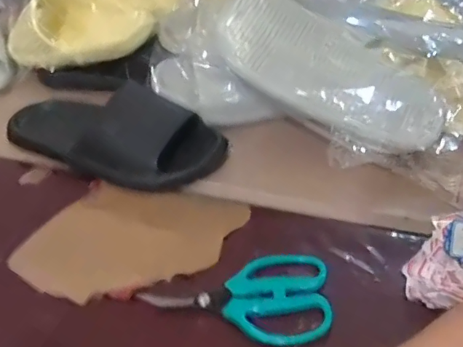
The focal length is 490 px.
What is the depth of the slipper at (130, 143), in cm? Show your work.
Opposite edges: (38, 102), (209, 174)
Real size across the line of sight ≈ 21.6 cm
Size in the image = √((209 - 38)² + (174 - 102)²) = 186 px
Depth = focal length × real size / size in the image = 490 × 21.6 / 186 = 56.9 cm
